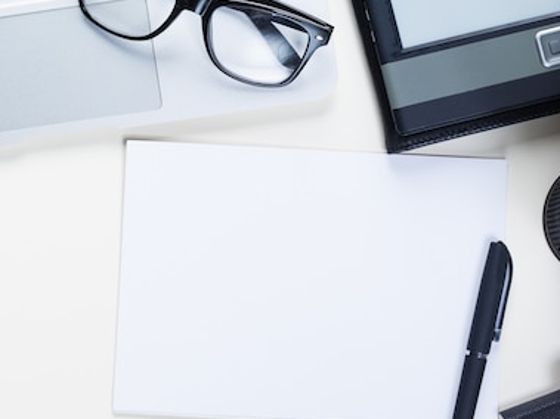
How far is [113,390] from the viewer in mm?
731

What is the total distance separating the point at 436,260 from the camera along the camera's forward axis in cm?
74

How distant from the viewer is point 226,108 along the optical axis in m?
0.72

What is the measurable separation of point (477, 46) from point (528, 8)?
0.05 metres

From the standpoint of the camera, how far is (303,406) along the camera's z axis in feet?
2.41

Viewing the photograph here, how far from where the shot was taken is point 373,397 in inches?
29.0

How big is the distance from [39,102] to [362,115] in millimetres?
239

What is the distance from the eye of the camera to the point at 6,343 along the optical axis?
2.40 feet

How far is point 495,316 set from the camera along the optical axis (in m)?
0.73

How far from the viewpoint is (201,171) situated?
0.74m

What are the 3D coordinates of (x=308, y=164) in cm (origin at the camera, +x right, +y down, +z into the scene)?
(2, -3, 74)

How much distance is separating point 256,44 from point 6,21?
0.18 metres

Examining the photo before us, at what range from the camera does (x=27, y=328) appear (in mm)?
732

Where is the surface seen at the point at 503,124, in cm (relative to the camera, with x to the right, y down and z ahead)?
(16, -6, 72)

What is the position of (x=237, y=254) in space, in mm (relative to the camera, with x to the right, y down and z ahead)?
(-32, 34, 737)

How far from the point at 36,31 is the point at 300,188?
22 centimetres

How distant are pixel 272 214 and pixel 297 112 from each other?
0.08m

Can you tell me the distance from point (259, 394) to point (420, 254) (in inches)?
6.3
